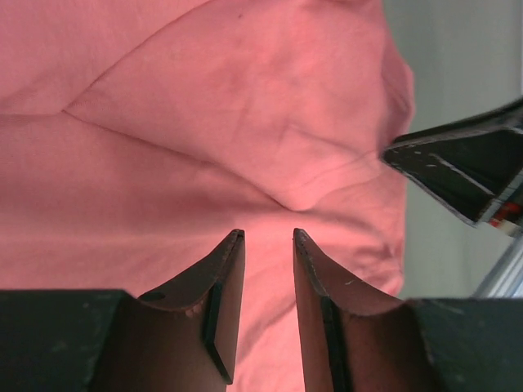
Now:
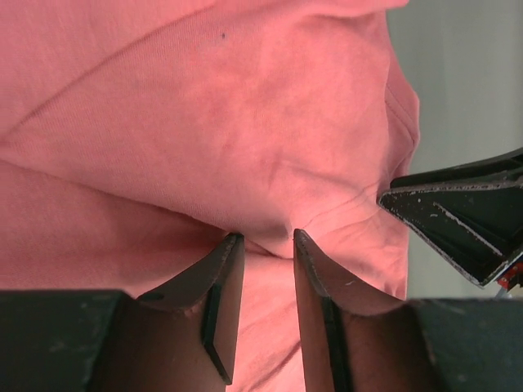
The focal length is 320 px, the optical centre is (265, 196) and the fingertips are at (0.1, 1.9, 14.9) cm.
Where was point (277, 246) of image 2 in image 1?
[286, 198]
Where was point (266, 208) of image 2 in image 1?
[276, 163]
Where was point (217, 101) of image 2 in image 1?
[236, 72]
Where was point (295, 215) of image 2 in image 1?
[301, 171]
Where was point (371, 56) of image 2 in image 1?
[367, 34]
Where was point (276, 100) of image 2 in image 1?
[284, 73]
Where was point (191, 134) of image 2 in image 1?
[215, 98]
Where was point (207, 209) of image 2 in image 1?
[229, 161]
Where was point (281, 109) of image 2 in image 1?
[289, 80]
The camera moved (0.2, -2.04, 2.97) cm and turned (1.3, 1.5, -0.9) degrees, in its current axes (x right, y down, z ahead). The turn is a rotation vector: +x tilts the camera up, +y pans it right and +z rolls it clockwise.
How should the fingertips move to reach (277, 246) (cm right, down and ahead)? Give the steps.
Same point in image 1: (286, 198)
Lens distortion: small
Without the rotation = (286, 198) rotated by (-1.3, -1.5, 0.9) degrees = (278, 206)
Shift in y = 206 − 246 = -40 px
Pixels from centre = 206 − 196 = 10 px
Depth = (focal length × move down − pixels from centre × move ahead) / shift = (320 × (-2.04) − 10 × 2.97) / (-40) = (-652.8 − 29.7) / (-40) = -682.5 / (-40) = 17.1 cm
Right of the camera = (x − centre x) × depth / focal length = (277 − 265) × 17.1 / 320 = 0.6 cm
Down from the camera = (y − centre y) × depth / focal length = (246 − 196) × 17.1 / 320 = 2.7 cm
From the fingertips = (right, down, depth) − fingertips = (0.6, 2.7, 17.1) − (0.1, 1.9, 14.9) = (0.5, 0.8, 2.2) cm
Would the fingertips close on that exact spot? no
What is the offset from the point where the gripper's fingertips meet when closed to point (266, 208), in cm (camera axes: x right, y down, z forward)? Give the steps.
Same point in image 1: (276, 163)
Lens distortion: small
Without the rotation = (276, 163) rotated by (-1.3, -1.5, 0.9) degrees = (268, 170)
Shift in y = 170 − 208 = -38 px
Pixels from centre = 170 − 196 = -26 px
Depth = (focal length × move down − pixels from centre × move ahead) / shift = (320 × (-2.04) − (-26) × 2.97) / (-38) = (-652.8 − (-77.22)) / (-38) = -575.58 / (-38) = 15.1 cm
Right of the camera = (x − centre x) × depth / focal length = (266 − 265) × 15.1 / 320 = 0.0 cm
Down from the camera = (y − centre y) × depth / focal length = (208 − 196) × 15.1 / 320 = 0.6 cm
From the fingertips = (right, down, depth) − fingertips = (0.0, 0.6, 15.1) − (0.1, 1.9, 14.9) = (-0.1, -1.3, 0.2) cm
Would the fingertips close on that exact spot? maybe
